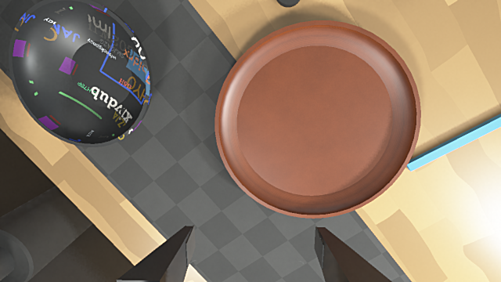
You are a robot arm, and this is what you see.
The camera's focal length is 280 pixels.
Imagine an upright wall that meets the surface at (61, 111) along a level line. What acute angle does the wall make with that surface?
about 47°

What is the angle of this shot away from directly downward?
about 17°

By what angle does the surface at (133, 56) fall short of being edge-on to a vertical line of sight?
about 58°

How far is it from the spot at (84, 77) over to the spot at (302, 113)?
about 23 cm

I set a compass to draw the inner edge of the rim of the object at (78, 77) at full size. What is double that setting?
about 13 cm

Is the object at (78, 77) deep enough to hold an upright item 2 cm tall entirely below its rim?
yes

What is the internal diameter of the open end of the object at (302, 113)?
about 19 cm

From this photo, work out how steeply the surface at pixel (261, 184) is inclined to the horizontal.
about 24°

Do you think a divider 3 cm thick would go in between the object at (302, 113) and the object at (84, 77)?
yes

